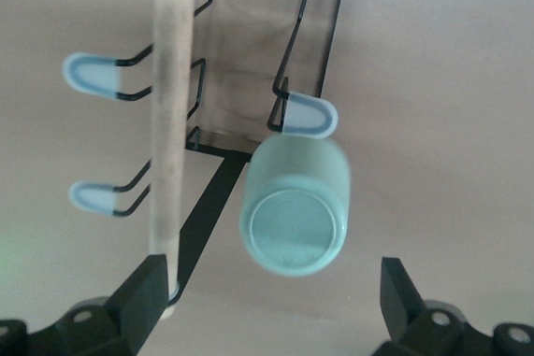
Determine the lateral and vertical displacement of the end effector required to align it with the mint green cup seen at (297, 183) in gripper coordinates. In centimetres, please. right: 0.9 cm, then up: 2.9 cm
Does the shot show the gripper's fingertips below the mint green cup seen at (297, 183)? yes
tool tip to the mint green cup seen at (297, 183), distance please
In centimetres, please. 4.6 cm
